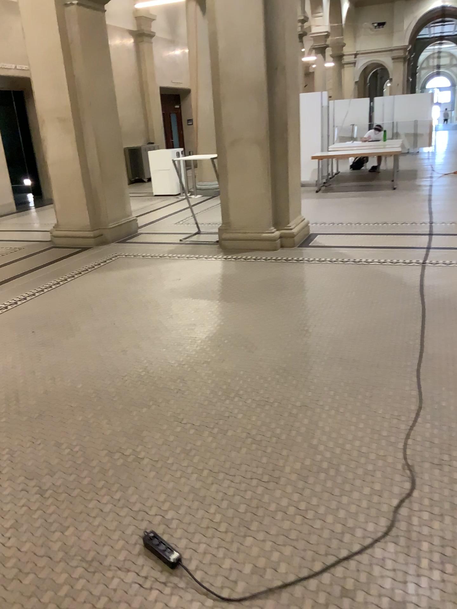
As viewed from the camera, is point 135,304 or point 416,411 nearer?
point 416,411

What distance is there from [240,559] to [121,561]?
1.44ft

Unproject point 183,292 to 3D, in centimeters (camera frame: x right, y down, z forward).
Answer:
(-41, -5, 478)

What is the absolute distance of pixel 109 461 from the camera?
2.44m

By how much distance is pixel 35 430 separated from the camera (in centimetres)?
274

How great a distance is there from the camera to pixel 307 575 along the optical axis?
5.76 feet

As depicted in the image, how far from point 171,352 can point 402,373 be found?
1.53m

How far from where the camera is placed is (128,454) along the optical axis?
8.15 feet

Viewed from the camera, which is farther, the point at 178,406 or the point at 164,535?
the point at 178,406

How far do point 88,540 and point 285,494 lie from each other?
0.81 m

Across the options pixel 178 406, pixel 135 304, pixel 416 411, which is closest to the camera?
pixel 416 411

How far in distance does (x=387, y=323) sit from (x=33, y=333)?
2.76 meters

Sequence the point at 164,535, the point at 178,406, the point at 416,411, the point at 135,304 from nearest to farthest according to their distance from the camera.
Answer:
the point at 164,535, the point at 416,411, the point at 178,406, the point at 135,304

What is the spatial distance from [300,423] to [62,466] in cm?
119

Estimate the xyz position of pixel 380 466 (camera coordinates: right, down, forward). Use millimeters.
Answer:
(681, 748, 2262)

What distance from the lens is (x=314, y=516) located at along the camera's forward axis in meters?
2.01

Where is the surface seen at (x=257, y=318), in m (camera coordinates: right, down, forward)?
(0.23, 0.17, 4.04)

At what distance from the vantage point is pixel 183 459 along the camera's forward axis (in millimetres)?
2420

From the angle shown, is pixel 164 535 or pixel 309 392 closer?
pixel 164 535

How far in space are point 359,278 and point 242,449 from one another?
8.98 feet

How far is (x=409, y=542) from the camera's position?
6.11 ft

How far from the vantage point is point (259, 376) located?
3150 millimetres

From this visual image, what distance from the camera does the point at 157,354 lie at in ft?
11.6
